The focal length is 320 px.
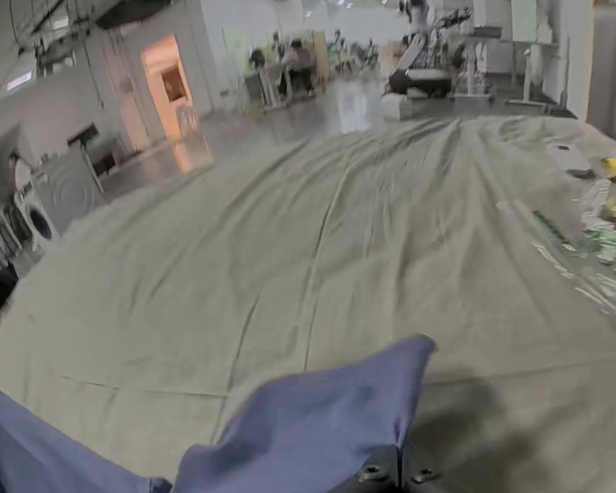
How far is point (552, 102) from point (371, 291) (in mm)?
3703

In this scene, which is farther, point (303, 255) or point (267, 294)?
point (303, 255)

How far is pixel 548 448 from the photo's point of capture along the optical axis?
0.445 feet

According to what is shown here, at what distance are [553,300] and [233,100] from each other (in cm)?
719.6

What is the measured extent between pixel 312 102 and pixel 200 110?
311.0 cm

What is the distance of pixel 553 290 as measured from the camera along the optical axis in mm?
237

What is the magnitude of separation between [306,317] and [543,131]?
695mm

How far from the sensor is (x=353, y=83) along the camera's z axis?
5.513 meters

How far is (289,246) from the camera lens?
1.416ft

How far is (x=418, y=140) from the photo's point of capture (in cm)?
66.0

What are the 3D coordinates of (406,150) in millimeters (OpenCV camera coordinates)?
(188, -201, 623)

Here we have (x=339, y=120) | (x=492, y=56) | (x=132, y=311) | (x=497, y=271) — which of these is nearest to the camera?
(x=497, y=271)

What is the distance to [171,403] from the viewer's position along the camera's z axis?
10.99 inches

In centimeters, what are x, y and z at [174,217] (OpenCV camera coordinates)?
(-29.6, -7.2, 69.1)

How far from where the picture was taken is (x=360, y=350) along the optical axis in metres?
0.259

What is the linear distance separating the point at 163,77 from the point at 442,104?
6.239 metres

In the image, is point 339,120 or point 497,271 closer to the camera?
point 497,271

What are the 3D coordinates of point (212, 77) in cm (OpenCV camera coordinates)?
(-217.2, -357.2, 627.3)

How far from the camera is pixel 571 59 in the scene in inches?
76.57

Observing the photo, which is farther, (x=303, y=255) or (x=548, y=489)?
(x=303, y=255)

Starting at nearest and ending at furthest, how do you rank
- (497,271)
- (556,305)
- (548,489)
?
(548,489), (556,305), (497,271)

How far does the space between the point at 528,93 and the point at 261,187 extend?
136.07 inches

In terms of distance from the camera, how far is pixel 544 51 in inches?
102.61
